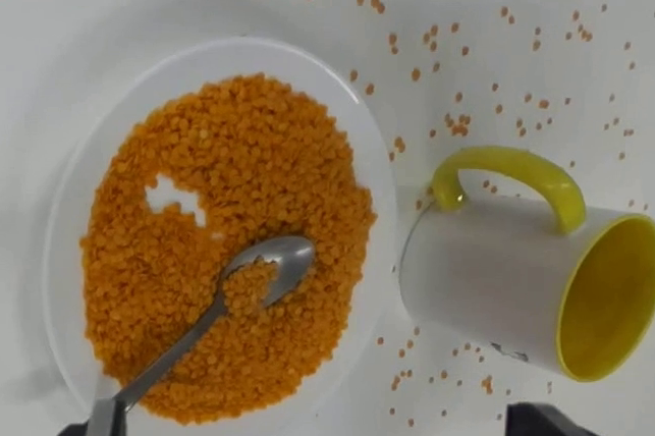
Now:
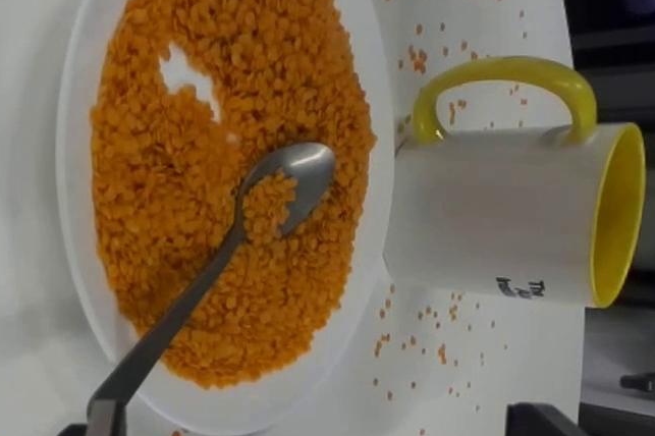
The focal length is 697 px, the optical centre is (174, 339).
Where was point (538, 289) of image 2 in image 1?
[524, 358]
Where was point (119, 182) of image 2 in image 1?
[107, 284]
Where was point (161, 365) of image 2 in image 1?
[141, 407]
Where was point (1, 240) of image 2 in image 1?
[15, 329]
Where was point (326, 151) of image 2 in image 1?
[305, 241]
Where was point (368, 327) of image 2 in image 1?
[377, 368]
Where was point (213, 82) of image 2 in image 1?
[198, 196]
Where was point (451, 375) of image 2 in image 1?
[501, 402]
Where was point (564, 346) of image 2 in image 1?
out of view
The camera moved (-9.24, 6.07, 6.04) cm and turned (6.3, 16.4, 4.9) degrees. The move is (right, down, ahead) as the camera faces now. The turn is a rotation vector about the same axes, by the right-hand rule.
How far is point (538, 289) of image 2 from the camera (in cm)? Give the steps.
Match in image 1: (524, 358)
Lens distortion: small
Corrected for the turn = (524, 358) rotated by (-6.3, -16.4, -4.9) degrees = (305, 411)
Shift in x = 305 − 538 = -233 px
Pixels from centre = 305 − 174 = 131 px
Depth = (focal length × move right − pixels from centre × move ahead) ÷ shift = (697 × (-9.24) − 131 × 6.04) ÷ (-233) = (-6440.28 − 791.24) ÷ (-233) = -7231.52 ÷ (-233) = 31.0 cm
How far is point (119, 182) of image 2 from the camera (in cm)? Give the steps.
Match in image 1: (107, 284)
Lens distortion: small
Corrected for the turn = (107, 284) rotated by (-6.3, -16.4, -4.9) degrees = (-107, 375)
Shift in x = -107 − 119 = -226 px
Pixels from centre = -107 − 174 = -281 px
Depth = (focal length × move right − pixels from centre × move ahead) ÷ shift = (697 × (-9.24) − (-281) × 6.04) ÷ (-226) = (-6440.28 − (-1697.24)) ÷ (-226) = -4743.04 ÷ (-226) = 21.0 cm
